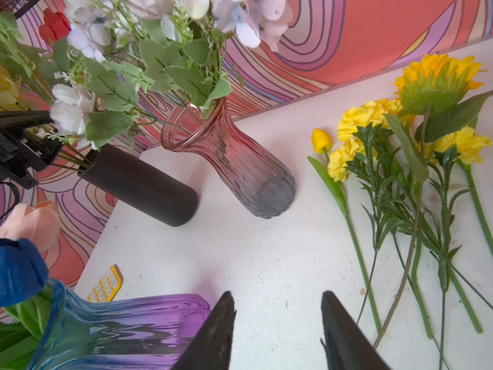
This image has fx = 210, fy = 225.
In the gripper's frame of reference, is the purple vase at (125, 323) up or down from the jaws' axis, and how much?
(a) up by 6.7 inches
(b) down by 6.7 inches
(b) down by 6.7 inches
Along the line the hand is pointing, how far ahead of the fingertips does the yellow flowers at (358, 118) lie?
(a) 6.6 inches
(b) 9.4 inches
(b) 9.4 inches
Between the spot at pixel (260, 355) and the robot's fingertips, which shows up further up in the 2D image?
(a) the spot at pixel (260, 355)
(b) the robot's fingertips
(b) the robot's fingertips
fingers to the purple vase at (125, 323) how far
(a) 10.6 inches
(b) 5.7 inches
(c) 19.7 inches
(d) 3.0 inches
(a) 10.6 inches
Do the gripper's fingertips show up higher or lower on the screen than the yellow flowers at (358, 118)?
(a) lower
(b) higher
(a) lower
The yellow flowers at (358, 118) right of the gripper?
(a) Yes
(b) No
(a) Yes
